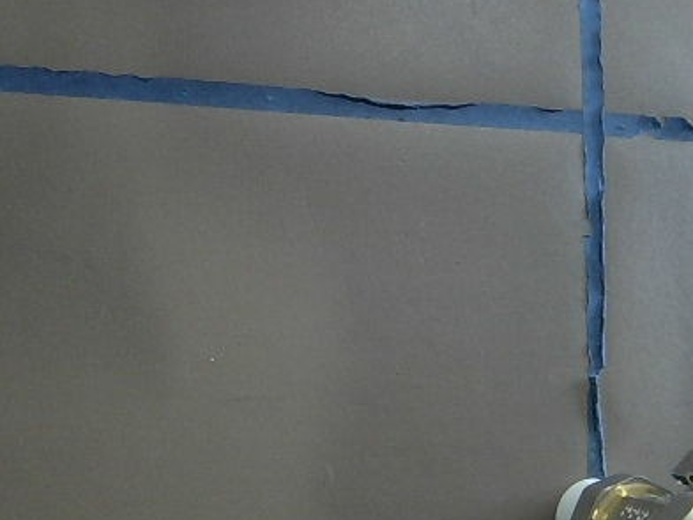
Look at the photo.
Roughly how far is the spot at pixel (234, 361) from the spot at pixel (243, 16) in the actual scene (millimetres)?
Around 132 mm.
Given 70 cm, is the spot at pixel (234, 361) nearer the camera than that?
Yes.
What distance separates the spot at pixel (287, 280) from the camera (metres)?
Around 0.312 m.
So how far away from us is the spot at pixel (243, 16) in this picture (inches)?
Around 12.7 in.
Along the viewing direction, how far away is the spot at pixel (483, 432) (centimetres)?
Around 32.1 cm.
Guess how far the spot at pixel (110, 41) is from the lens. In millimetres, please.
Around 309 mm.
